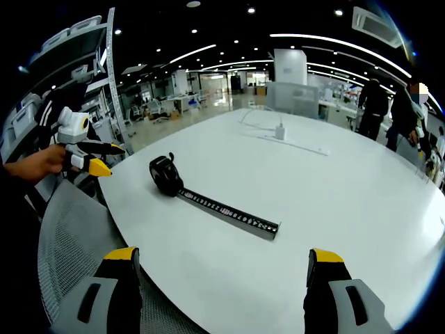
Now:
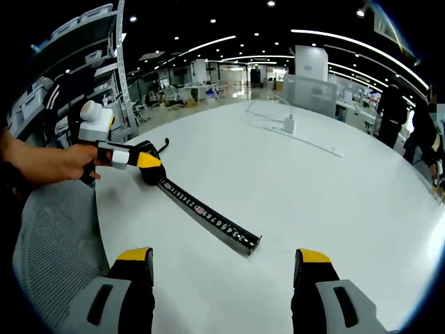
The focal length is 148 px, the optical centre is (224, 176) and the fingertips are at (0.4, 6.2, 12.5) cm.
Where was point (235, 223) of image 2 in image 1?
[257, 217]
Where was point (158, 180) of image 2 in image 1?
[178, 191]
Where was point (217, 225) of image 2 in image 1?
[244, 221]
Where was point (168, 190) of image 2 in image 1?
[190, 199]
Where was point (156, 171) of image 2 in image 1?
[175, 183]
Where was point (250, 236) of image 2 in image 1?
[271, 224]
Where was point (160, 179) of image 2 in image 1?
[180, 190]
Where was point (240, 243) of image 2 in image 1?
[265, 230]
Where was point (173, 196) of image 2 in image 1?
[197, 203]
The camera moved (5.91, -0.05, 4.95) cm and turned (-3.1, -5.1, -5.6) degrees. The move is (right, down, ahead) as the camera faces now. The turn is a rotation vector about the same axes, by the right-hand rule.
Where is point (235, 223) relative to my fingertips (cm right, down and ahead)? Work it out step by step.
Match in image 1: (257, 217)
Lens distortion: small
Corrected for the turn = (257, 217) rotated by (3.1, 5.1, 5.6) degrees = (267, 213)
Shift in x = 267 - 235 = 32 px
Pixels from centre = 267 - 224 = 43 px
Depth = (focal length × move right - pixels from centre × move ahead) / shift = (148 × 5.91 - 43 × 4.95) / 32 = (874.68 - 212.85) / 32 = 661.83 / 32 = 20.7 cm
Right of the camera = (x - centre x) × depth / focal length = (235 - 224) × 20.7 / 148 = 1.5 cm
Down from the camera = (y - centre y) × depth / focal length = (223 - 176) × 20.7 / 148 = 6.6 cm
From the fingertips = (right, down, depth) - fingertips = (1.5, 6.6, 20.7) - (0.4, 6.2, 12.5) = (1.1, 0.4, 8.2) cm
Between the fingers? no
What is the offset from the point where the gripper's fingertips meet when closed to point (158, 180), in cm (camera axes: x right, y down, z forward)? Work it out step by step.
Match in image 1: (178, 191)
Lens distortion: too large to triangulate
Depth by eye ≈ 28.8 cm
Right of the camera ≈ -13.8 cm
Down from the camera ≈ 0.8 cm
From the fingertips = (right, down, depth) - fingertips = (-13.8, 0.8, 28.8) - (0.4, 6.2, 12.5) = (-14.2, -5.4, 16.3) cm
Between the fingers? no
